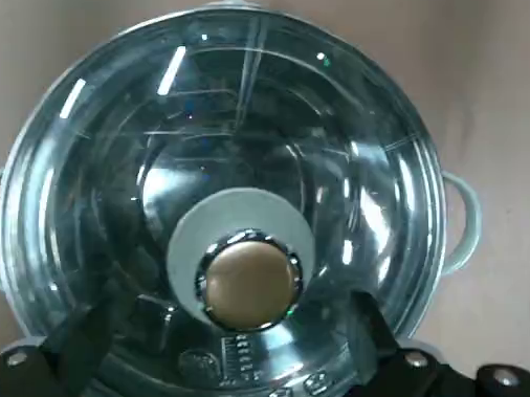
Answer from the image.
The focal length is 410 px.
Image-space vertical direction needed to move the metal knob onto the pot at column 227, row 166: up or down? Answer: up
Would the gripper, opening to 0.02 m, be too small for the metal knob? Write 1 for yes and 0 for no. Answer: 1
